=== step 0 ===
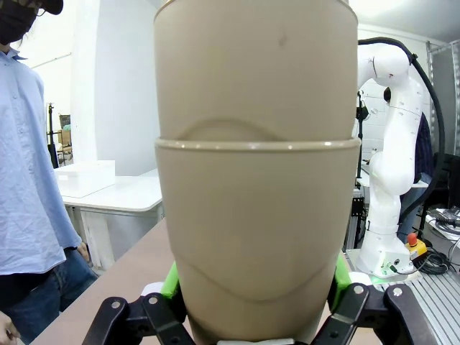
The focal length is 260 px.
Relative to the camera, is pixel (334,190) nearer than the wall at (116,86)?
Yes.
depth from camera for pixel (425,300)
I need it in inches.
21.9 inches.
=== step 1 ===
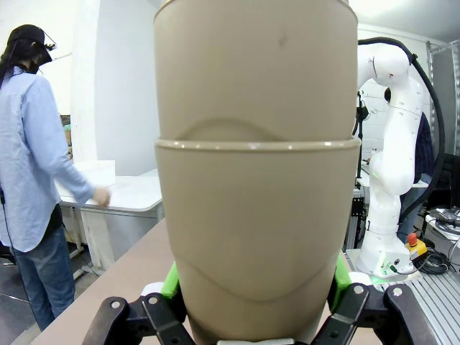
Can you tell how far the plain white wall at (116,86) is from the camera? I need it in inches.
79.1 inches.
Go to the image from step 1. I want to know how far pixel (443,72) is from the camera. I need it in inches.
100.7 inches.
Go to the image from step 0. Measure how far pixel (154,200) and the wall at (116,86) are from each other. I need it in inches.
53.4 inches.
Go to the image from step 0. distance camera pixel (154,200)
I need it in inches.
47.2 inches.
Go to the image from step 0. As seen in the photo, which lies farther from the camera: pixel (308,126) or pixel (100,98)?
Pixel (100,98).
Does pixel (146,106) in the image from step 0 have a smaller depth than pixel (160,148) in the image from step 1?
No.
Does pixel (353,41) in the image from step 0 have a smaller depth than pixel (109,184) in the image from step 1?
Yes.
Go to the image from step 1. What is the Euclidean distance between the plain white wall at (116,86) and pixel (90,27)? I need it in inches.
23.2 inches.
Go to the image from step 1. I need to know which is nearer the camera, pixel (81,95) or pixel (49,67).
Pixel (81,95).
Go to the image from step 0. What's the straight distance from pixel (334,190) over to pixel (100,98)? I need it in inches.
83.7 inches.
